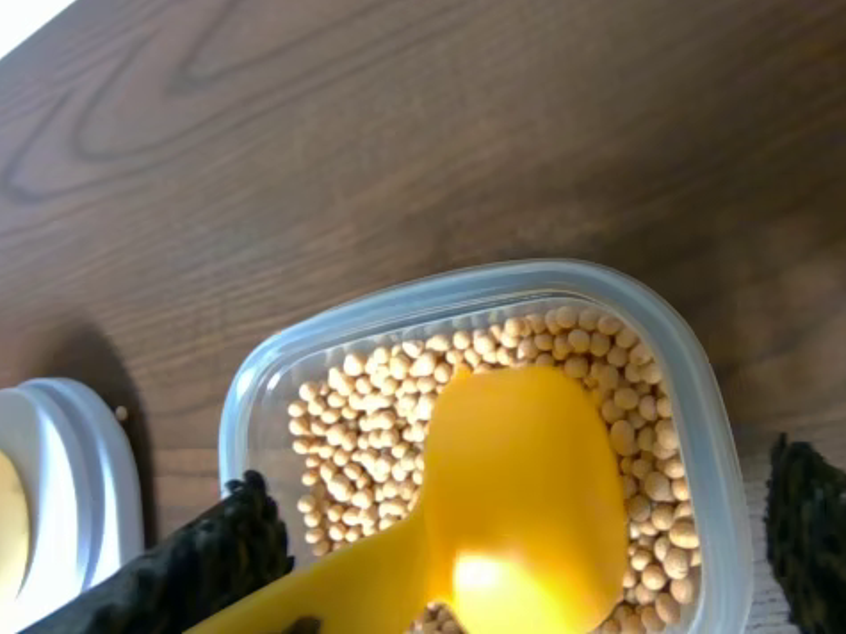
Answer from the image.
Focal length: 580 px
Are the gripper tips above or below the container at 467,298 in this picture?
Below.
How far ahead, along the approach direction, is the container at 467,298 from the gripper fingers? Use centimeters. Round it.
8
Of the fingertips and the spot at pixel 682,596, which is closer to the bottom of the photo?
The spot at pixel 682,596.
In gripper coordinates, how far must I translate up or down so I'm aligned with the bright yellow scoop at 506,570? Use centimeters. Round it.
2 down
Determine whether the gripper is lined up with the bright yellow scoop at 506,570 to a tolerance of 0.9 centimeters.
No.
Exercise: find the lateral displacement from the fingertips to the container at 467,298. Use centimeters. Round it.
1 left
